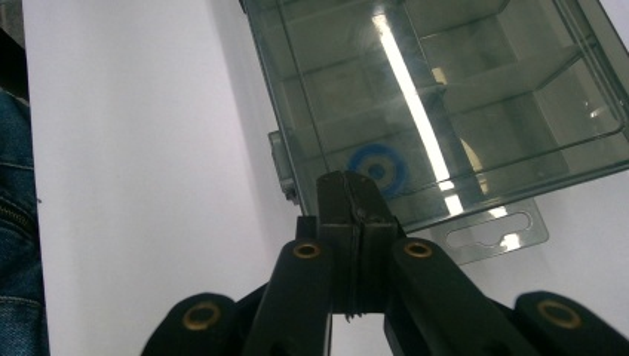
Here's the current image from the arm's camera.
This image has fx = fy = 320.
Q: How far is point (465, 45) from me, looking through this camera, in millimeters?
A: Its depth is about 176 millimetres.
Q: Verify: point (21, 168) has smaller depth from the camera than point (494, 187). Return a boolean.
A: False
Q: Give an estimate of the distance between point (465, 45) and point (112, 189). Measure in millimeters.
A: Straight line: 210 millimetres.
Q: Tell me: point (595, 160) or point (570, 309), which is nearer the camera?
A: Point (570, 309), by the look of it.
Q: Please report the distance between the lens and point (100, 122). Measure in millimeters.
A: Approximately 186 millimetres.
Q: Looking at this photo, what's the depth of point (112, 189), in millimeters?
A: Roughly 177 millimetres.
